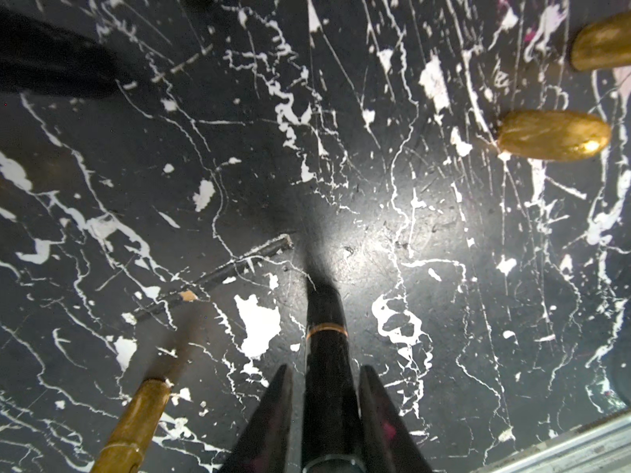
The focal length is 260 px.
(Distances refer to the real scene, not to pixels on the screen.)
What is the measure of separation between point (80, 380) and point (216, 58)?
0.18 m

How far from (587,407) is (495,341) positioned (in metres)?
0.12

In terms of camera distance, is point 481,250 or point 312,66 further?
point 481,250

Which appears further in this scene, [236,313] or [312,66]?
[236,313]

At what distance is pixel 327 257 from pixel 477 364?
131 millimetres

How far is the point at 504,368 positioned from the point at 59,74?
278 mm

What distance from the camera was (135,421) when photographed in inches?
5.57

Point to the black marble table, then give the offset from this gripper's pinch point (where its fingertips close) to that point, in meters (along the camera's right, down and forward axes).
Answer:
[368, 196], offset (0.021, -0.067, 0.031)

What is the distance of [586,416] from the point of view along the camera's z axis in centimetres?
20.7

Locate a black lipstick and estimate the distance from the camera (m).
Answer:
(324,311), 0.131 m

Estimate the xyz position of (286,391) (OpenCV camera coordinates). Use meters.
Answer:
(-0.009, 0.043, 0.081)

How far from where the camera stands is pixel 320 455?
0.07 metres

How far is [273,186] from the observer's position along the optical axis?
12.3cm

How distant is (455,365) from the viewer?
0.17m

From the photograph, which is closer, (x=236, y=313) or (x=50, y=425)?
(x=236, y=313)

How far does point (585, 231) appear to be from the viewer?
0.14 meters

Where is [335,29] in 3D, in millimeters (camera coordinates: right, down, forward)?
(8, -76, 101)

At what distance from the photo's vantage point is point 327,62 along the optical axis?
10.5 centimetres

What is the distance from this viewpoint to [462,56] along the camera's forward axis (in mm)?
106
